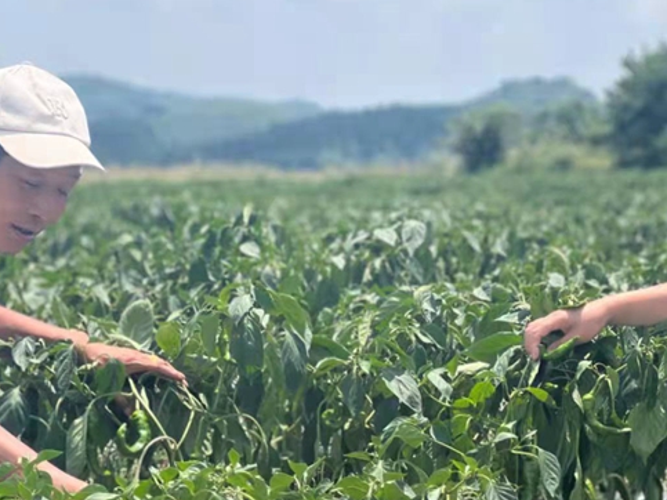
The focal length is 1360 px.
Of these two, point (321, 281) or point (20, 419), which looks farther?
point (321, 281)

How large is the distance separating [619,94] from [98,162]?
64.2 meters

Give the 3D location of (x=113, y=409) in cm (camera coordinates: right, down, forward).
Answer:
(-57, 41, 351)

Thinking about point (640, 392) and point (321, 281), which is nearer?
point (640, 392)

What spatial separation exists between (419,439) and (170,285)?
90.7 inches

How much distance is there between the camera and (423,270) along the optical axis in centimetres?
532

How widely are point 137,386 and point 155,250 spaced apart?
310 centimetres

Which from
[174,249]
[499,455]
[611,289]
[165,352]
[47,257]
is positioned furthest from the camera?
[47,257]

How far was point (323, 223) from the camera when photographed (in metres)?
11.7

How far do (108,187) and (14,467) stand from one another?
38124 millimetres

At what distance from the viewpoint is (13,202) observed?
3222 mm

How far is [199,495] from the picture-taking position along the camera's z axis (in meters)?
2.27

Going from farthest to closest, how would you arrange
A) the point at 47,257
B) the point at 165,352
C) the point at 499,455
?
the point at 47,257 > the point at 165,352 > the point at 499,455

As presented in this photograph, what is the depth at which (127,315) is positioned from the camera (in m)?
3.74

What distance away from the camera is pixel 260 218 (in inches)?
260

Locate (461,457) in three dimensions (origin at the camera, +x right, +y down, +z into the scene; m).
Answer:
(0.28, 0.45, 2.92)

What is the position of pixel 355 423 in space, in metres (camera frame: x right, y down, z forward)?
(0.05, 0.43, 3.35)

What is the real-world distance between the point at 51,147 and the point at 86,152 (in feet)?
0.27

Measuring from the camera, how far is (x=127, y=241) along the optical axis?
6.83 metres

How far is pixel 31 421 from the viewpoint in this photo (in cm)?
360

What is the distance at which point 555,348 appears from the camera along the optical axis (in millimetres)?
3219

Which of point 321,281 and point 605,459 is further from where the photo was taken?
point 321,281

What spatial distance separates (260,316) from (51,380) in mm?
604
